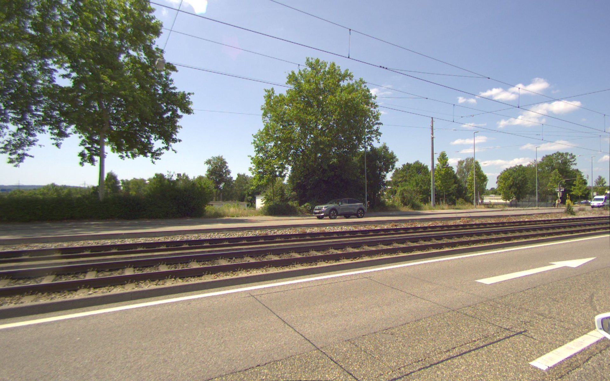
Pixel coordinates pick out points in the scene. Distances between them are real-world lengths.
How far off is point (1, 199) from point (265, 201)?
58.3 ft

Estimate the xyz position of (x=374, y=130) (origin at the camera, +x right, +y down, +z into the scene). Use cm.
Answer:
(692, -621, 3237)

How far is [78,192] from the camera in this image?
834 inches

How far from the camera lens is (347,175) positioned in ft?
101

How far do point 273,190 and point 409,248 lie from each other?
2769 cm

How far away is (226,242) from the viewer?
955 cm

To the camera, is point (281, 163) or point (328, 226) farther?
point (281, 163)

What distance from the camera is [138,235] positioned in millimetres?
10800

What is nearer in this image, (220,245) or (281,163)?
(220,245)

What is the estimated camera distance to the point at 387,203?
36.1m

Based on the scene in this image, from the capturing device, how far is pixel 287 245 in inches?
351

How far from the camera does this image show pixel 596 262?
704 cm

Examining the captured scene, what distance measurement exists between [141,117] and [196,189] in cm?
636

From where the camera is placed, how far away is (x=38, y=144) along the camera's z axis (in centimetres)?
2074

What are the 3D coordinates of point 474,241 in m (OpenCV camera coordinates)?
(5.68, 1.59, 10.62)

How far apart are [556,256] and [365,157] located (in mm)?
28516

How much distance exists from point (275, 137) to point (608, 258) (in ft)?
78.2

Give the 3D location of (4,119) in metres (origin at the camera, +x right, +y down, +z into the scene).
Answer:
(-17.65, -4.11, 18.21)

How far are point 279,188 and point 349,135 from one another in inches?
424

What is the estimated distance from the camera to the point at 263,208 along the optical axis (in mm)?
27791

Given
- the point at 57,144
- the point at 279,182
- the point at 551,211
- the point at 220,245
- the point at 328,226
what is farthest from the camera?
the point at 279,182

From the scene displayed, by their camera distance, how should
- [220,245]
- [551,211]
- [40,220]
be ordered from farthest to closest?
[551,211], [40,220], [220,245]

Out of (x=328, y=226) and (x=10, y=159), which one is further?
(x=10, y=159)
